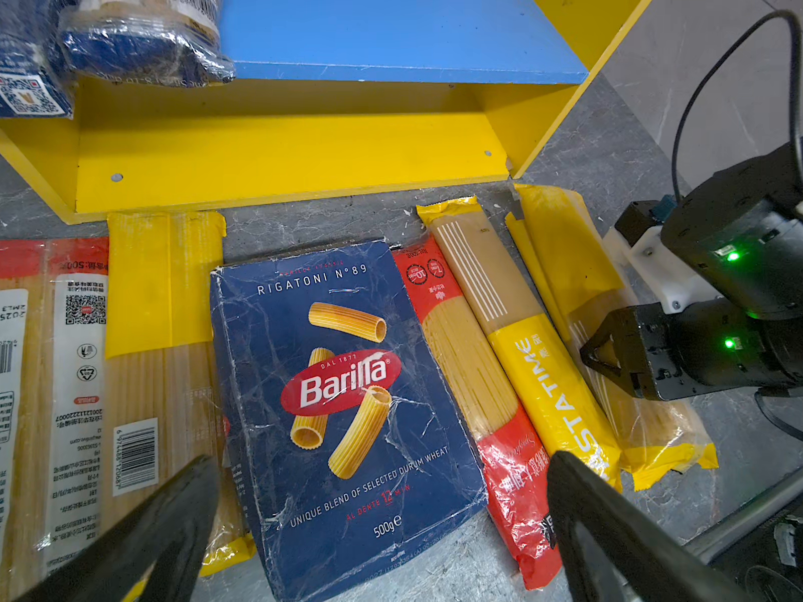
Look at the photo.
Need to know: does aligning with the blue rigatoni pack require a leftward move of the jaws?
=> Yep
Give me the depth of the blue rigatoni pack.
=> ~23.1 centimeters
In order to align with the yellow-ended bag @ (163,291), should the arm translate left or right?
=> Left
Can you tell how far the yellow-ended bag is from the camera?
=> ~26.5 centimeters
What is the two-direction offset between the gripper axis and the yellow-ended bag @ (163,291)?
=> Left 17.1 centimeters, down 3.2 centimeters
